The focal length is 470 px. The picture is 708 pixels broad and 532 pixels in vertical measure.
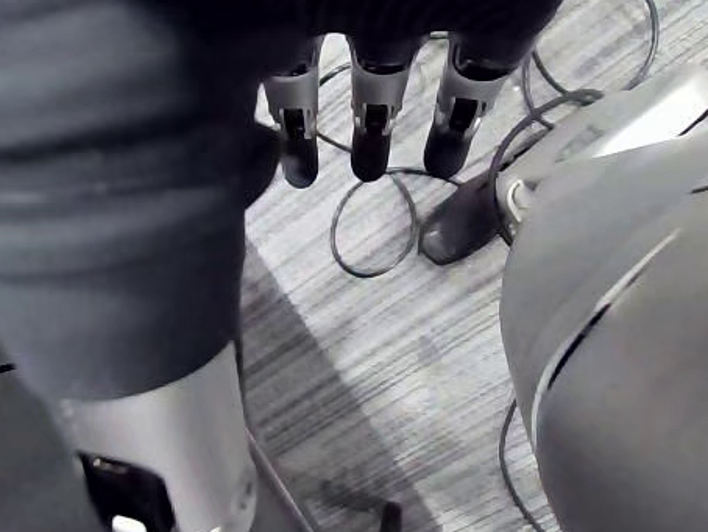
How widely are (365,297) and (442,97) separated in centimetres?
47.2

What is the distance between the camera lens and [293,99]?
145 mm

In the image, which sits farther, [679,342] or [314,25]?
[679,342]

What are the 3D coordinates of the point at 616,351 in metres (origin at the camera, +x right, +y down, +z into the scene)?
(0.055, 0.018, 0.102)

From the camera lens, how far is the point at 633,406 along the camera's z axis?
0.09 m

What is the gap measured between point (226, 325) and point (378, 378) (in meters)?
0.57

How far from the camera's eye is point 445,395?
1.987 ft

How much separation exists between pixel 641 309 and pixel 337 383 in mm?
556

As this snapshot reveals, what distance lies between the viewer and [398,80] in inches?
5.72

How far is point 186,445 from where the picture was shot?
66 mm

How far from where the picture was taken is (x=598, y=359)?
10.6cm

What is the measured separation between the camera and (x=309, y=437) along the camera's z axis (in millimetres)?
652

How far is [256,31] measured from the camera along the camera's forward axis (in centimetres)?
4.9

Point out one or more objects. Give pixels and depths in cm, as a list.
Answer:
- grey floor (371, 370): 62.2 cm

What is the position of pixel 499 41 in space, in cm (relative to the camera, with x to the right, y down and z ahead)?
(2.8, -4.4, 9.3)

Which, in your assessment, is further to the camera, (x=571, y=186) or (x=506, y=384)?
(x=506, y=384)

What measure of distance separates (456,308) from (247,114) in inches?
21.87

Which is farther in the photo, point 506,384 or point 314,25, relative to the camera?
point 506,384
